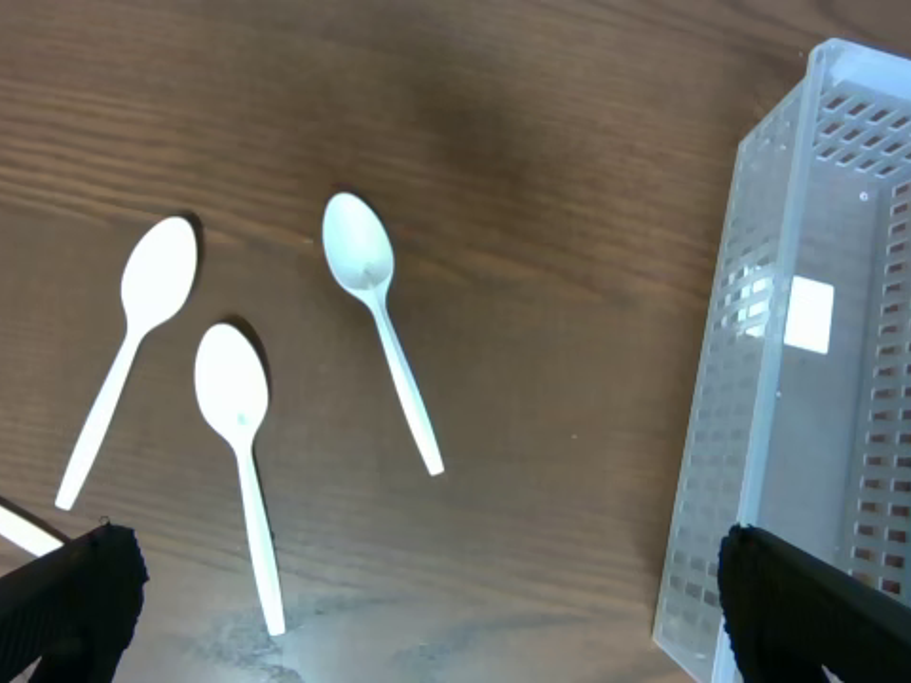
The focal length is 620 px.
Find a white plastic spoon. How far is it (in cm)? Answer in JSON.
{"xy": [160, 272], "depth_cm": 34.5}
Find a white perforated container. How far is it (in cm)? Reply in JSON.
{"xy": [856, 446], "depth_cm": 37.2}
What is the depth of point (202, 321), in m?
0.352
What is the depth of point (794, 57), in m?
0.418
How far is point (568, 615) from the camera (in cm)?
34.7
